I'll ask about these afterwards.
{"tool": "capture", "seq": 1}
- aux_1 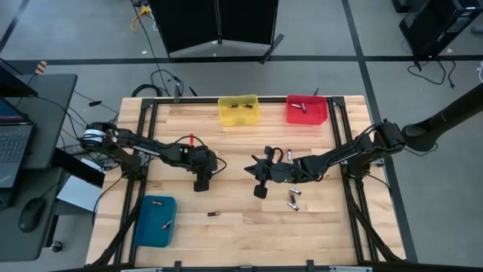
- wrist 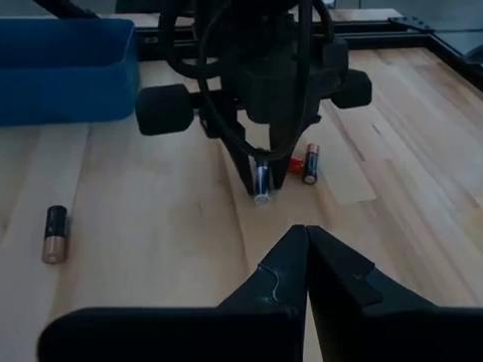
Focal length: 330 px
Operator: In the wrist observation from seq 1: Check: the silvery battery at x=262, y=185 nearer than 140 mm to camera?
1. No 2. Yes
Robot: 1.
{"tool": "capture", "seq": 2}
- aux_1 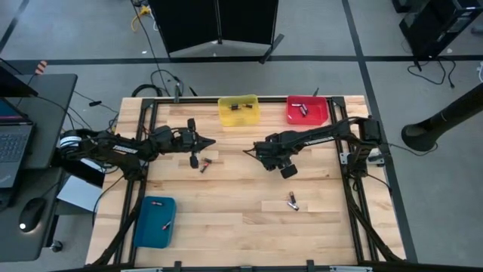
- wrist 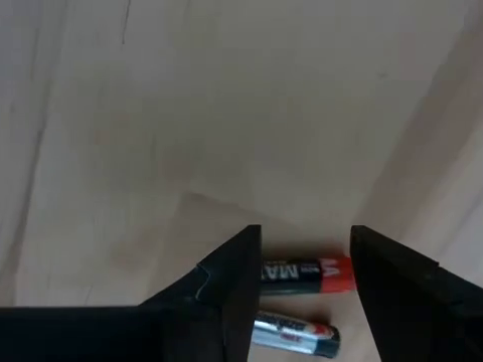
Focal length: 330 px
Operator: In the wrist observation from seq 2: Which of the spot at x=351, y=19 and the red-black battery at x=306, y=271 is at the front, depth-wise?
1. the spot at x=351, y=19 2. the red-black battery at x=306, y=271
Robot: 1.
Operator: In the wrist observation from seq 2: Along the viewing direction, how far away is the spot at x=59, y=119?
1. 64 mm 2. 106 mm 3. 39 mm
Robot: 2.
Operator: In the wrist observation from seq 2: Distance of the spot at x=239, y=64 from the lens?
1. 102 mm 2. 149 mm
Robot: 1.
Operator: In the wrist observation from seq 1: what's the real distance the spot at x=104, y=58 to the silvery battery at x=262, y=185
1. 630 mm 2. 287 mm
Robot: 2.
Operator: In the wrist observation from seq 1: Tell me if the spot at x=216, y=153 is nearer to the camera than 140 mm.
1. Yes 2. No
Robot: 2.
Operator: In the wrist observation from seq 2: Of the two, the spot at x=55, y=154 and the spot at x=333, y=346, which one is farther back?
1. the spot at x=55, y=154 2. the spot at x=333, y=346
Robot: 2.
